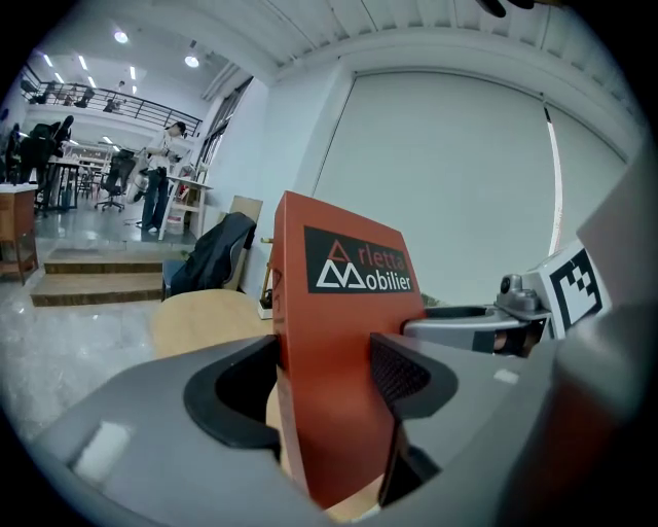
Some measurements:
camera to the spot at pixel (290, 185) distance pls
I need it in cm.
109.9 cm
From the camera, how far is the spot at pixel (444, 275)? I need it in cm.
75.3 cm
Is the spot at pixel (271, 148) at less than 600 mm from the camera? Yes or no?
No
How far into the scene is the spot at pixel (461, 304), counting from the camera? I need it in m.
0.693 m
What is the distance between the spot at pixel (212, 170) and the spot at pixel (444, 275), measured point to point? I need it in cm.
343.9 cm
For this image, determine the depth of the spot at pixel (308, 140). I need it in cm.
101.2 cm
